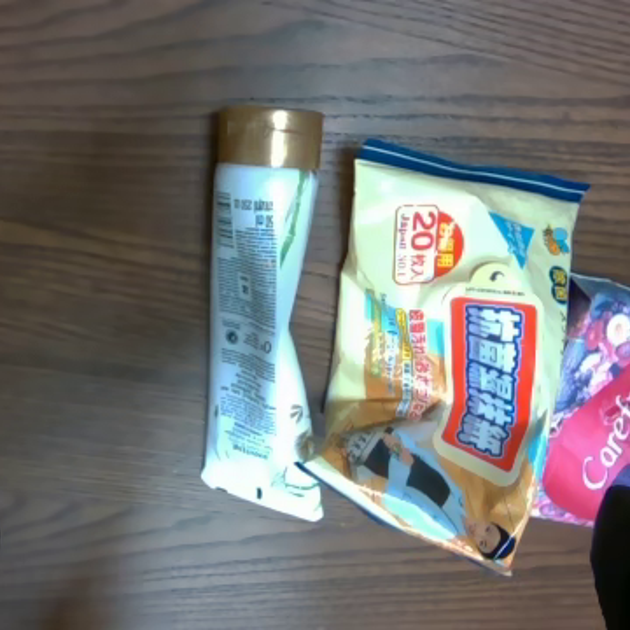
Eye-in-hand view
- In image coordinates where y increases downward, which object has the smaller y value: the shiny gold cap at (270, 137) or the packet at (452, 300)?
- the shiny gold cap
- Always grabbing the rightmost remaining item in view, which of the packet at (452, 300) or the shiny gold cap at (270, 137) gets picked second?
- the shiny gold cap
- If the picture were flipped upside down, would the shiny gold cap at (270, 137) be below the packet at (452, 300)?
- yes
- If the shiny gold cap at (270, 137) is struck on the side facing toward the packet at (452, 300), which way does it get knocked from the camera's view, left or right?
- left
